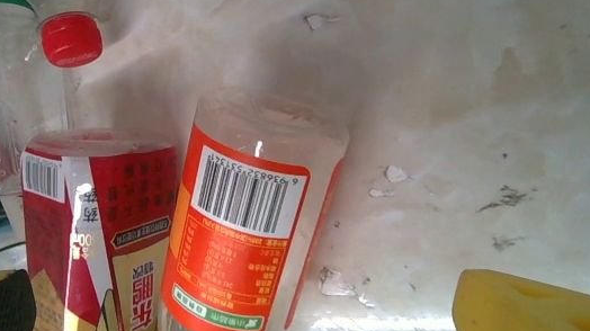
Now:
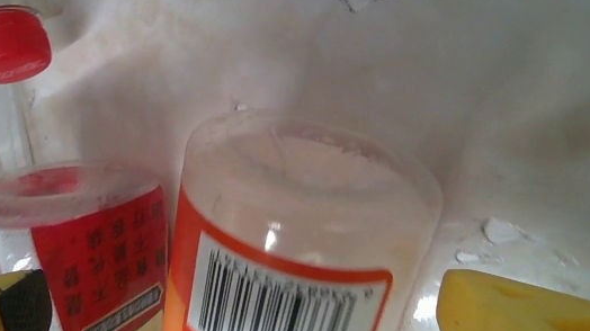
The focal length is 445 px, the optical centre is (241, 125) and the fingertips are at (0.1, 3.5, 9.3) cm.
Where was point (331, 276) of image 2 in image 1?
[274, 168]
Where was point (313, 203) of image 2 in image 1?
[269, 130]
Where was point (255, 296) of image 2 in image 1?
[231, 179]
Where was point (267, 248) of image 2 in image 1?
[240, 150]
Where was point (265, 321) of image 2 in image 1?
[236, 195]
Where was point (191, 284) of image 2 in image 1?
[196, 178]
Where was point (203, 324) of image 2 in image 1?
[200, 202]
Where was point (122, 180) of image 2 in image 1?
[147, 139]
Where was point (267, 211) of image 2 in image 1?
[242, 132]
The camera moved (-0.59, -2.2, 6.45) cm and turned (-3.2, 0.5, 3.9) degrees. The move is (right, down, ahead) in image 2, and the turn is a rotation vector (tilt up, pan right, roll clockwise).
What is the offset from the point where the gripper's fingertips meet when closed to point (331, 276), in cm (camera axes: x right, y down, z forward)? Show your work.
Match in image 1: (274, 168)
Lens distortion: small
With the camera's turn undone = (274, 168) rotated by (3.2, -0.5, -3.9) degrees = (272, 141)
Disparity in y = 141 - 276 = -135 px
Pixels from centre = 141 - 125 = 16 px
Depth = (focal length * move down - pixels from centre * move ahead) / disparity = (445 * (-2.2) - 16 * 6.45) / (-135) = (-979 - 103.2) / (-135) = -1082.2 / (-135) = 8.0 cm
Right of the camera = (x - centre x) * depth / focal length = (331 - 241) * 8.0 / 445 = 1.6 cm
Down from the camera = (y - centre y) * depth / focal length = (276 - 125) * 8.0 / 445 = 2.7 cm
From the fingertips = (right, down, depth) - fingertips = (1.6, 2.7, 8.0) - (0.1, 3.5, 9.3) = (1.5, -0.8, -1.3) cm
Is that point where the fingertips would close? maybe
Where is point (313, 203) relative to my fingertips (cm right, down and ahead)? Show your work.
Match in image 1: (269, 130)
Lens distortion: small
With the camera's turn undone = (269, 130) rotated by (3.2, -0.5, -3.9) degrees = (265, 103)
Disparity in y = 103 - 203 = -100 px
Pixels from centre = 103 - 125 = -22 px
Depth = (focal length * move down - pixels from centre * move ahead) / disparity = (445 * (-2.2) - (-22) * 6.45) / (-100) = (-979 - (-141.9)) / (-100) = -837.1 / (-100) = 8.4 cm
Right of the camera = (x - centre x) * depth / focal length = (313 - 241) * 8.4 / 445 = 1.4 cm
Down from the camera = (y - centre y) * depth / focal length = (203 - 125) * 8.4 / 445 = 1.5 cm
From the fingertips = (right, down, depth) - fingertips = (1.4, 1.5, 8.4) - (0.1, 3.5, 9.3) = (1.3, -2.0, -0.9) cm
Is that point where the fingertips would close? no
